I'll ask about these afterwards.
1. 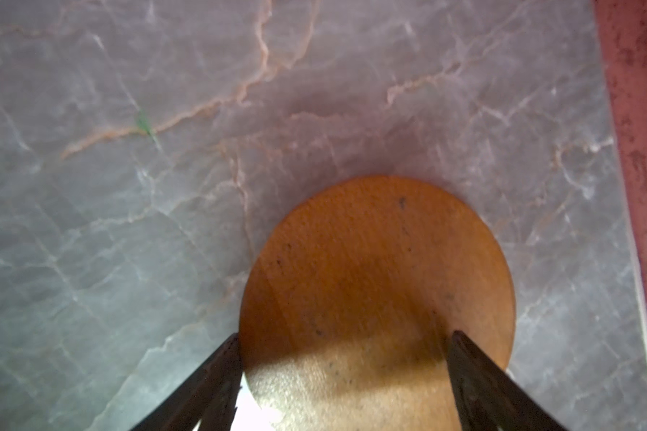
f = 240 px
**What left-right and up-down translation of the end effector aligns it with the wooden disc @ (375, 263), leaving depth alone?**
Right by 13 mm and up by 31 mm

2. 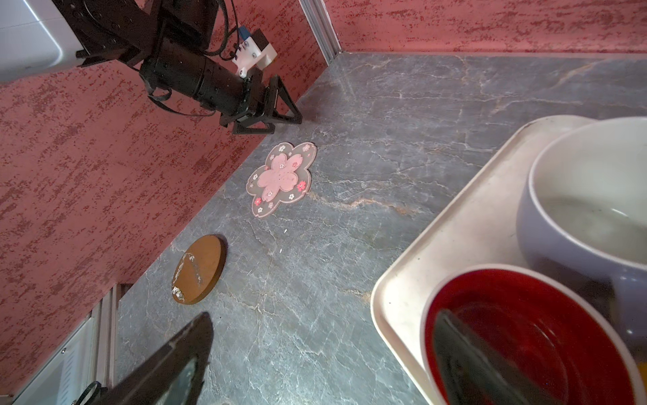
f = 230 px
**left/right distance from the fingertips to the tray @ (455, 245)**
Right by 135 mm

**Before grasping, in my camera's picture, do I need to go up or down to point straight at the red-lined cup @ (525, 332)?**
Down

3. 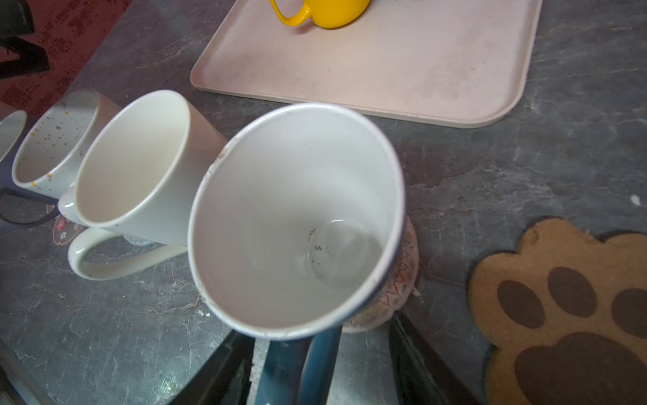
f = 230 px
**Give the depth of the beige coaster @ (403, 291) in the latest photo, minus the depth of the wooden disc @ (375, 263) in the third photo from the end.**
63 mm

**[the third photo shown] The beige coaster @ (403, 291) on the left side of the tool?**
No

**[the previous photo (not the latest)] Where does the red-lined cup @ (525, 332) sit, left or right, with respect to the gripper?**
Right

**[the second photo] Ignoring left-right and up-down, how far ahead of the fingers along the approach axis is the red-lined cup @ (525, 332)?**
40 mm

